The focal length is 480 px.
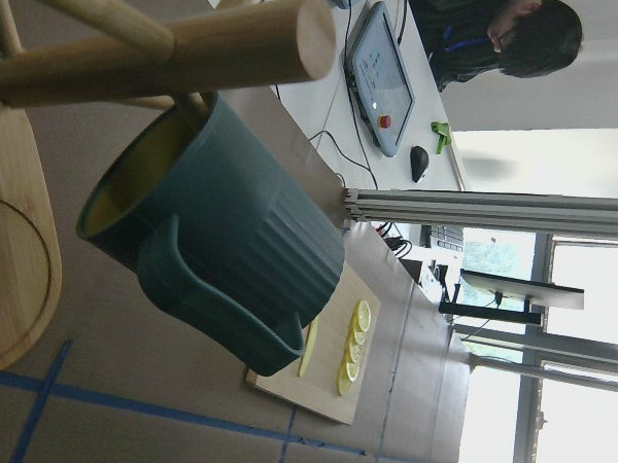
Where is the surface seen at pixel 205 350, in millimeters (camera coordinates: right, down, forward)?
(-122, 140, 560)

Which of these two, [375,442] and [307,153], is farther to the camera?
[375,442]

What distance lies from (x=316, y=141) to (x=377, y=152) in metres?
0.296

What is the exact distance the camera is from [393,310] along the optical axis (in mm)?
1010

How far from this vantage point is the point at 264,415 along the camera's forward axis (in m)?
0.695

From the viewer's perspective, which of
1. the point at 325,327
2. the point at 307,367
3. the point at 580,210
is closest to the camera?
the point at 580,210

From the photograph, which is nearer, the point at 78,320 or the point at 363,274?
the point at 78,320

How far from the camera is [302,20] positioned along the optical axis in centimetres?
14.6

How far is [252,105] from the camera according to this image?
623 millimetres

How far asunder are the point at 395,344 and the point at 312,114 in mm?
519

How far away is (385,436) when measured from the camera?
1057mm

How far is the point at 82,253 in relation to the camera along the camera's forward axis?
1.347 feet

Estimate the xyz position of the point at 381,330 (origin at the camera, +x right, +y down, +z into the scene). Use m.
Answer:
(0.146, 0.201, 0.968)

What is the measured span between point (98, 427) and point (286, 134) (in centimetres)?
44.6

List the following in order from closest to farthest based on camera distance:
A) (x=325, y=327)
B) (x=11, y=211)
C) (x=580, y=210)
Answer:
1. (x=11, y=211)
2. (x=580, y=210)
3. (x=325, y=327)

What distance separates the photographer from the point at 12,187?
13.51 inches

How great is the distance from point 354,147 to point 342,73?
0.535ft

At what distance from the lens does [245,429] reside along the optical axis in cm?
62.3

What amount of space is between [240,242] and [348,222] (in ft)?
2.266

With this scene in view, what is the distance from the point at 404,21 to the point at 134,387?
1.031 m

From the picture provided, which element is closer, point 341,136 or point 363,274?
point 363,274

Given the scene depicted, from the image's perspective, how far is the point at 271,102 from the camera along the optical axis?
663mm

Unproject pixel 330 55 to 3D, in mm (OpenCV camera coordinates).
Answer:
(7, -58, 158)
